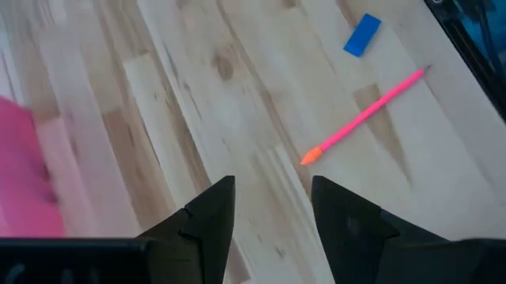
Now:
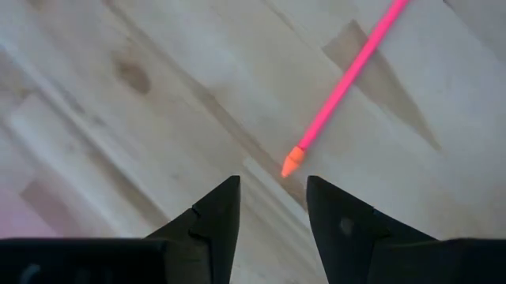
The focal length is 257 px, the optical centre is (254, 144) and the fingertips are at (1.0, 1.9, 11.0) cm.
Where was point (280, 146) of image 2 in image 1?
[305, 145]
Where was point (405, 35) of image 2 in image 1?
[404, 103]
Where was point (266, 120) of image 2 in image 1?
[301, 124]
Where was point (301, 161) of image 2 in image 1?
[317, 158]
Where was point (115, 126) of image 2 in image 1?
[196, 93]
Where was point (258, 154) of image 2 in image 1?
[287, 145]
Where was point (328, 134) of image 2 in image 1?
[340, 147]
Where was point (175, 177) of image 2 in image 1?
[223, 141]
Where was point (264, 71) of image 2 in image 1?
[310, 93]
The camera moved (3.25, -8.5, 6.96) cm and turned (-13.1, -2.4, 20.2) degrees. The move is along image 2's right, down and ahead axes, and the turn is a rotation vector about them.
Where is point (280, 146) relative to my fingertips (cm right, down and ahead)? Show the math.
Same point in image 1: (305, 145)
Lens distortion: small
Corrected for the turn = (305, 145) rotated by (13.1, 2.4, -20.2) degrees = (305, 66)
Parallax in y = 66 − 146 = -80 px
Pixels from centre = 66 − 144 = -78 px
Depth = (focal length × move down − pixels from centre × move ahead) / parallax = (257 × (-8.5) − (-78) × 6.96) / (-80) = (-2184.5 − (-542.88)) / (-80) = -1641.62 / (-80) = 20.5 cm
Right of the camera = (x − centre x) × depth / focal length = (280 − 254) × 20.5 / 257 = 2.1 cm
Down from the camera = (y − centre y) × depth / focal length = (146 − 144) × 20.5 / 257 = 0.2 cm
From the fingertips = (right, down, depth) − fingertips = (2.1, 0.2, 20.5) − (1.0, 1.9, 11.0) = (1.1, -1.7, 9.5) cm
Would closing now pinch that exact spot? no
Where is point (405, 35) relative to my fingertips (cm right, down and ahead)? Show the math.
Same point in image 1: (404, 103)
Lens distortion: small
Corrected for the turn = (404, 103) rotated by (13.1, 2.4, -20.2) degrees = (396, -21)
Parallax in y = -21 − 35 = -56 px
Pixels from centre = -21 − 144 = -165 px
Depth = (focal length × move down − pixels from centre × move ahead) / parallax = (257 × (-8.5) − (-165) × 6.96) / (-56) = (-2184.5 − (-1148.4)) / (-56) = -1036.1 / (-56) = 18.5 cm
Right of the camera ≈ 11.0 cm
Down from the camera ≈ -8.0 cm
From the fingertips = (right, down, depth) − fingertips = (11.0, -8.0, 18.5) − (1.0, 1.9, 11.0) = (10.0, -9.9, 7.5) cm
Would closing now pinch that exact spot? no
